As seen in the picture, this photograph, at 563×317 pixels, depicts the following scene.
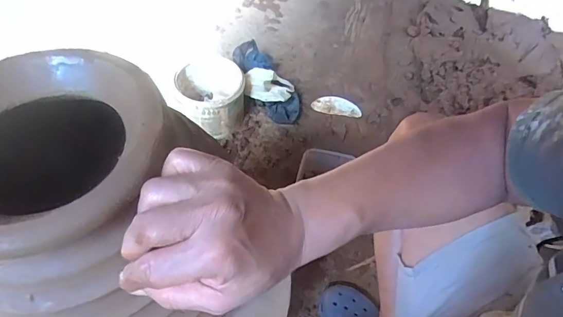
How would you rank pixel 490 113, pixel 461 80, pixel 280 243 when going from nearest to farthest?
1. pixel 280 243
2. pixel 490 113
3. pixel 461 80

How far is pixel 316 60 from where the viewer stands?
3.891 ft

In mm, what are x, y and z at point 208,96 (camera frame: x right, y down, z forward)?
(-202, -171, 1058)

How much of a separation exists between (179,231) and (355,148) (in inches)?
32.05

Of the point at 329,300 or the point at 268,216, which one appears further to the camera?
the point at 329,300

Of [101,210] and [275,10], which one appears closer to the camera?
[101,210]

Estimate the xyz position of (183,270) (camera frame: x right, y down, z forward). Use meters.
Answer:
(-0.059, 0.068, 0.232)

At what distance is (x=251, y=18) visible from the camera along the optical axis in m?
1.30

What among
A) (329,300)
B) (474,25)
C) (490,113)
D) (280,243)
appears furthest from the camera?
(474,25)

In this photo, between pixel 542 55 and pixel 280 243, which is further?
pixel 542 55

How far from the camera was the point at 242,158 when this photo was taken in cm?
98.5

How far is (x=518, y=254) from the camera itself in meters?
0.50

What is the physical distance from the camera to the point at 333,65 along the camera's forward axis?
3.859 feet

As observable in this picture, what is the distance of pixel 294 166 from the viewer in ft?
3.18

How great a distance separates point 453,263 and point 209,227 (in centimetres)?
38.7

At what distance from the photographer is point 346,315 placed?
709mm

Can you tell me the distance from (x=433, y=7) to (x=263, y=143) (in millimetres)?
698

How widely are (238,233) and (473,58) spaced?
1.01 meters

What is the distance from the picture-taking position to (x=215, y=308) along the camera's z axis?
0.857ft

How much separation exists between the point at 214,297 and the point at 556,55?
1.28m

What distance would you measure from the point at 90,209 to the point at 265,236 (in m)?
0.11

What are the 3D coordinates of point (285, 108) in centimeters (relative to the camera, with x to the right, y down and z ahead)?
(1.2, -13.6, 103.7)

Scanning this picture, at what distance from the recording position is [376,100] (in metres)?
1.10
